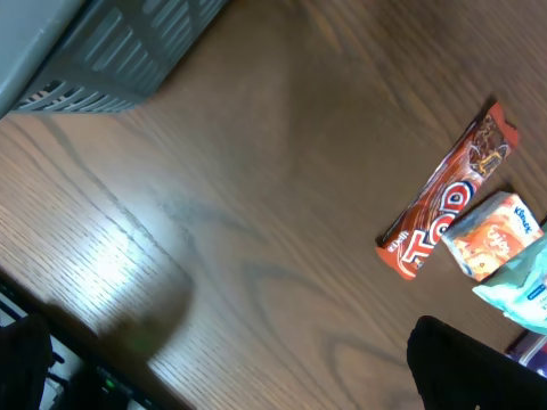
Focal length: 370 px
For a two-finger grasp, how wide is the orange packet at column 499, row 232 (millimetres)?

Around 54 millimetres, I'd say.

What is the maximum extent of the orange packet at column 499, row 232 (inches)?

around 3.0 inches

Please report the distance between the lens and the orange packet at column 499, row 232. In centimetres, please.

It's 33.4 centimetres away.

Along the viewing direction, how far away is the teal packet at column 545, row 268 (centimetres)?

Maybe 33.4 centimetres.

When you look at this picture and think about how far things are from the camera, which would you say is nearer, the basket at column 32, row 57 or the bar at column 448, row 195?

The nearer one is the basket.

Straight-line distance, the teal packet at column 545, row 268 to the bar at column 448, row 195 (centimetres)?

Around 10.8 centimetres.

